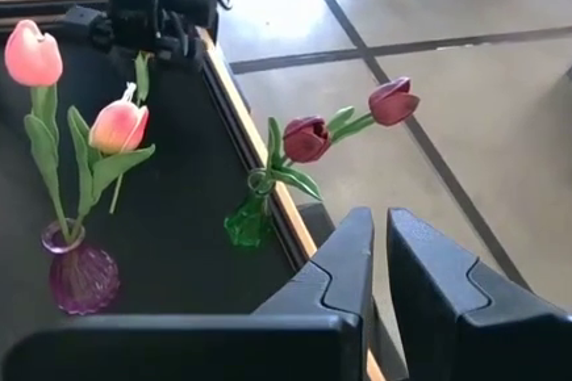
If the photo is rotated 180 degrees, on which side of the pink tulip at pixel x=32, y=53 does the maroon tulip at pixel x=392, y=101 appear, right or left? Left
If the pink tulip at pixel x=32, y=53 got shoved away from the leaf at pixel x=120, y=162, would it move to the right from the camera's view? No
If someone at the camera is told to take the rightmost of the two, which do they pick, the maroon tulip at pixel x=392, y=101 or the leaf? The maroon tulip
